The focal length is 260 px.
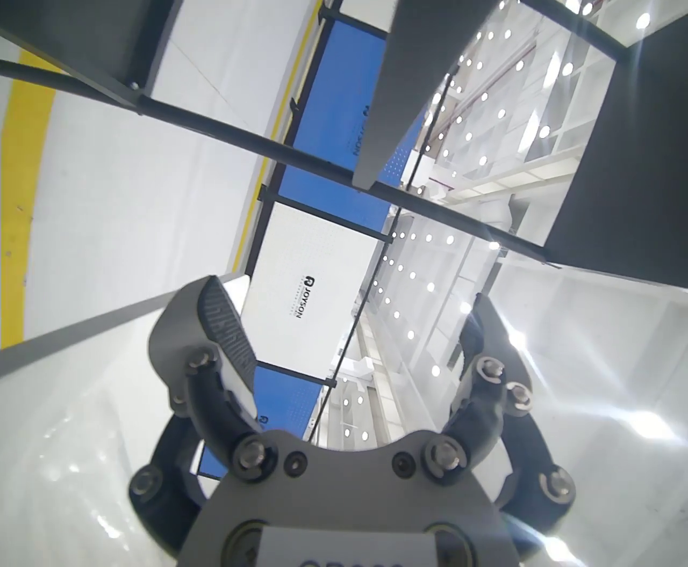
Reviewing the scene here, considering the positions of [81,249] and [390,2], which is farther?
[390,2]

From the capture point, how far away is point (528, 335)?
218.74 inches

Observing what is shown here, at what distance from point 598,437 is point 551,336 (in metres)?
1.883

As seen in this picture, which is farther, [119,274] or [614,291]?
[614,291]

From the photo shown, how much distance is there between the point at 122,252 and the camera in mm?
910

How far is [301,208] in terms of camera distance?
2123mm

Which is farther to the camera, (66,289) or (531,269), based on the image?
(531,269)

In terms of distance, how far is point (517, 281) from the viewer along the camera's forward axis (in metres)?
6.059

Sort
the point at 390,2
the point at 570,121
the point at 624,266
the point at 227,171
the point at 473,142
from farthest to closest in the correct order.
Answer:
the point at 473,142
the point at 570,121
the point at 390,2
the point at 227,171
the point at 624,266

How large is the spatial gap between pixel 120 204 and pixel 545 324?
660.1 cm

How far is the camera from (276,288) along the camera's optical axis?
2.277m

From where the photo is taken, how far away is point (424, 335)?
8261 mm

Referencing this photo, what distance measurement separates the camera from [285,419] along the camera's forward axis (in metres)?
2.527

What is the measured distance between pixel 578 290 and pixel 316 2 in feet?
19.000

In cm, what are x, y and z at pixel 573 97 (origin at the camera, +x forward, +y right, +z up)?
(376.3, 360.5, 299.9)

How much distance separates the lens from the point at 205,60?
3.122 feet

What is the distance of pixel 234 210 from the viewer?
1724 millimetres

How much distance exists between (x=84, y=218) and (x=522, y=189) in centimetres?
720.2

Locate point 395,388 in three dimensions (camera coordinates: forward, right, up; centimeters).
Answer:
(843.1, 153.1, -348.6)

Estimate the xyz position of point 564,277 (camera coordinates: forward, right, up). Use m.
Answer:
(4.920, 4.242, 0.111)

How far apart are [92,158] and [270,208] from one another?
4.844ft

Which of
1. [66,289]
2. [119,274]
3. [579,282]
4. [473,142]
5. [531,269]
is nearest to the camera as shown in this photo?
[66,289]

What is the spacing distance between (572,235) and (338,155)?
1.969 meters
